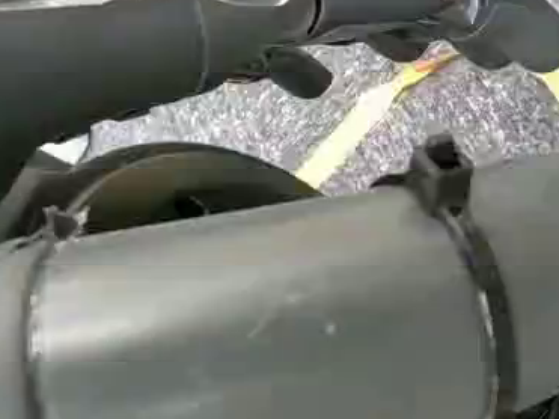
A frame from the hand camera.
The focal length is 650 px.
Q1. The spot at pixel (270, 152) vs the spot at pixel (547, 119): how much deeper into the scene is the first, in inches? A rough figure will do. Say it as you would aloud.
A1. Ten inches.

Q2. Kindly provide the distance between the spot at pixel (270, 152) and the spot at pixel (547, 119). I need it in inches. A rough figure will do. Say it as you would aloud.
A2. Thirteen inches.

Q3. How far from the spot at pixel (400, 73) is the spot at pixel (380, 166), in inches? A rough figure will do. Say it as you would aloud.
A3. Three inches.

Q4. Give me the depth of the spot at pixel (380, 166). I need it in inches. A rough figure will do. Say it as you would aloud.
A4. Twenty-four inches.

Q5. Quick one: depth of the spot at pixel (400, 73), in inches? A rough figure will do. Say it as you would aloud.
A5. Twenty-three inches.

